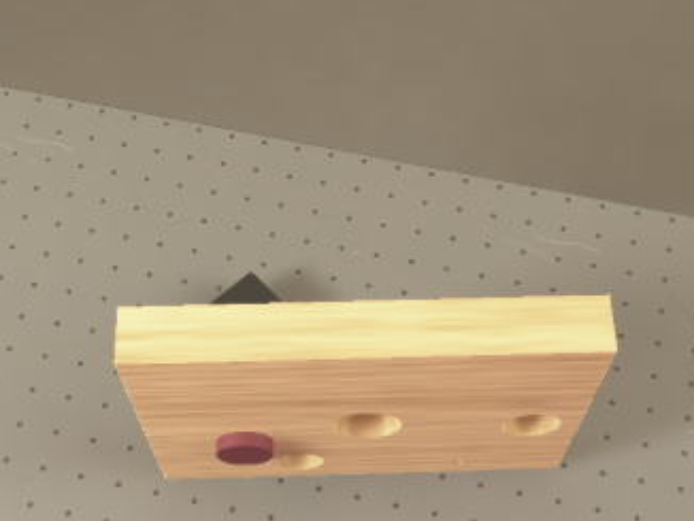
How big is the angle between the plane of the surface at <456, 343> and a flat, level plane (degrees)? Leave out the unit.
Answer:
1
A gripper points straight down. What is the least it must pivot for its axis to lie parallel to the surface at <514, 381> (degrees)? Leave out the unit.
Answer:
0
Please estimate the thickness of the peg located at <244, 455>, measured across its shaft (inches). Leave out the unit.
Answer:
1
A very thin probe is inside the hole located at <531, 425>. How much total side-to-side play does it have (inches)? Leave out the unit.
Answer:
1
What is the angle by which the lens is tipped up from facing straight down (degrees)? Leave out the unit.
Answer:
29
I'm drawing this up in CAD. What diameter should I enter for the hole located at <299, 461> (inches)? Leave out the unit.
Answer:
1
